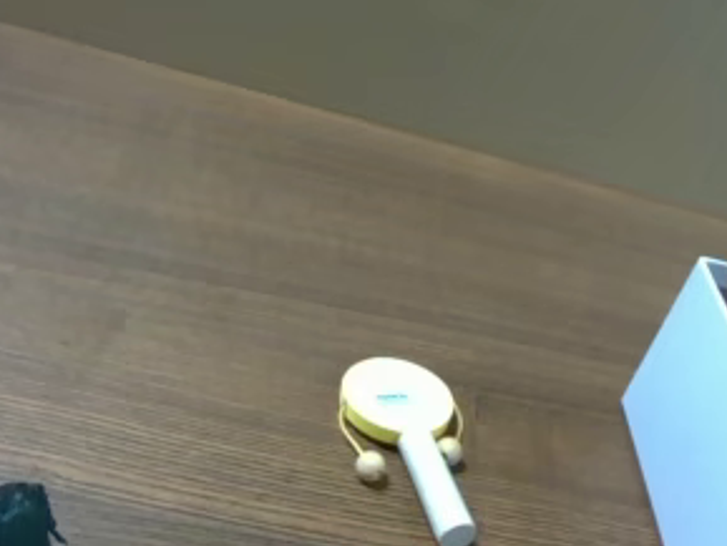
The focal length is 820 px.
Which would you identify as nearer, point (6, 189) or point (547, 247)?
point (6, 189)

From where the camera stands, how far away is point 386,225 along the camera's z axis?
500 millimetres

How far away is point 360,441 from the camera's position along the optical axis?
346 millimetres

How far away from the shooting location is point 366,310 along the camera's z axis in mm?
423

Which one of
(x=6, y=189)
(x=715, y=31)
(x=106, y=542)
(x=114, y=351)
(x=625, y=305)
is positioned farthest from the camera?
(x=715, y=31)

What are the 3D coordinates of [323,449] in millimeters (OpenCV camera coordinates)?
(-15, 71, 338)

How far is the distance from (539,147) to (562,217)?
0.250ft

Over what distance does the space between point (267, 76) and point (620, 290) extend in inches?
11.81

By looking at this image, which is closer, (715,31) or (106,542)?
(106,542)

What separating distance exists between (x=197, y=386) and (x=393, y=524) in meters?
0.101

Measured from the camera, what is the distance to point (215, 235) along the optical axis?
0.447 metres

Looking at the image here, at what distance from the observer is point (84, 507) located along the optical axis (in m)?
0.291

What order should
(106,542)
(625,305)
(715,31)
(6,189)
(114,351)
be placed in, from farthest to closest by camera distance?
1. (715,31)
2. (625,305)
3. (6,189)
4. (114,351)
5. (106,542)

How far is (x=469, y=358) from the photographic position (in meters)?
0.409

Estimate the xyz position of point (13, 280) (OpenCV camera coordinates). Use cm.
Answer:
(-15.3, 0.3, 37.8)

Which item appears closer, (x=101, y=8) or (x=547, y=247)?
(x=547, y=247)

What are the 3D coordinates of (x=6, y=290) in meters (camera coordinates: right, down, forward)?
(-0.153, 0.007, 0.371)

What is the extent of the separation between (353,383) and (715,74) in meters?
0.392

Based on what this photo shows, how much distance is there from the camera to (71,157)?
1.554ft

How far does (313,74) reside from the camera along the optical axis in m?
0.606

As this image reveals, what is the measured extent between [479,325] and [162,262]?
165 millimetres

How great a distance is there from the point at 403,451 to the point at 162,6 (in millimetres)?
399

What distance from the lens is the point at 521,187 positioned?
23.37 inches
